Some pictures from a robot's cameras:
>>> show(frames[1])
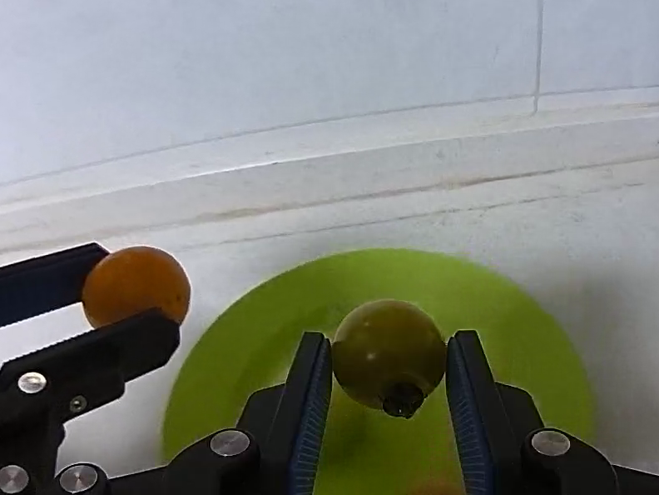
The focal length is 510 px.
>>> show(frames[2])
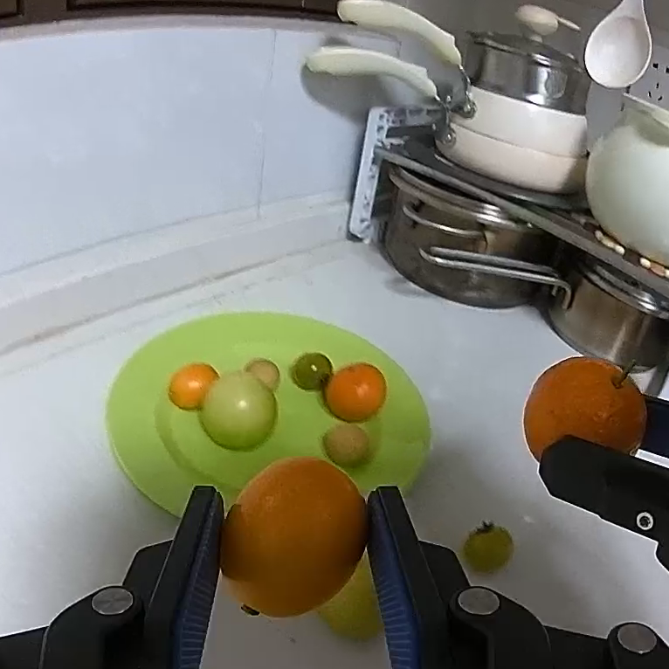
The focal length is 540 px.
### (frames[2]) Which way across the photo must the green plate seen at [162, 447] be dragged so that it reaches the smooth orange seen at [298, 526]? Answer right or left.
right

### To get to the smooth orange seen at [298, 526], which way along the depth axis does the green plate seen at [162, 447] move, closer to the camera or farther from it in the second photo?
closer

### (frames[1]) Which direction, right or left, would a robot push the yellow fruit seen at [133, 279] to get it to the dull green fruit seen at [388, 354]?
right

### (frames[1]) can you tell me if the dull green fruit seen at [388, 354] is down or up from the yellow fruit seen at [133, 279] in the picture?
down

